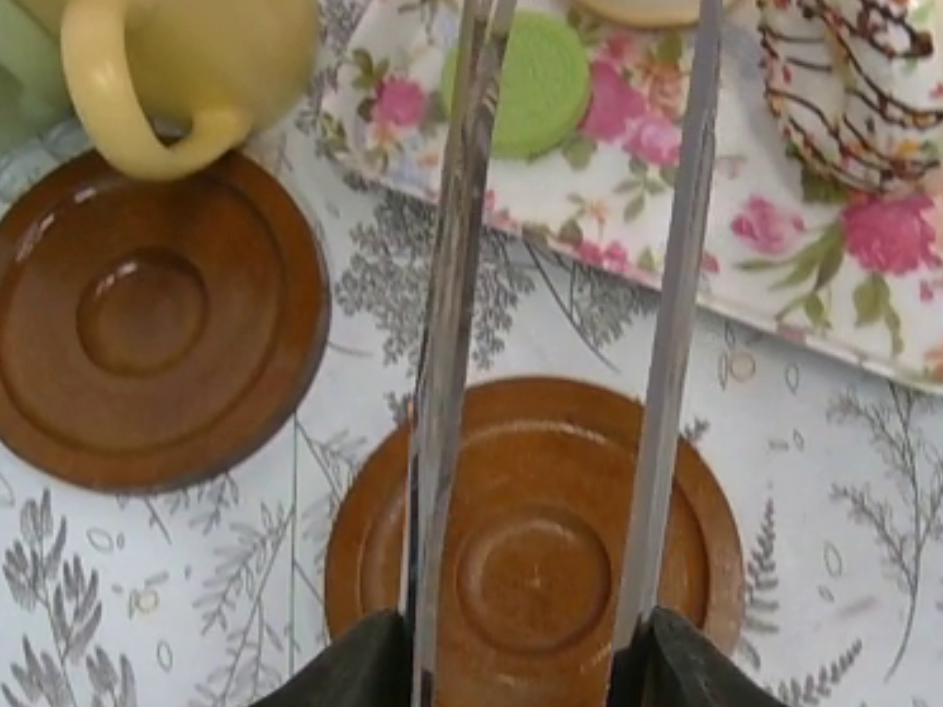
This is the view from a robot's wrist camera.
Suppose a robot drags the white donut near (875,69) a little to the left. Relative to the image, is that away from the centre or toward the centre? Toward the centre.
Suppose the image is cut down the middle and the two halves trade places. Would the white donut then sit in the left-hand half? Yes.
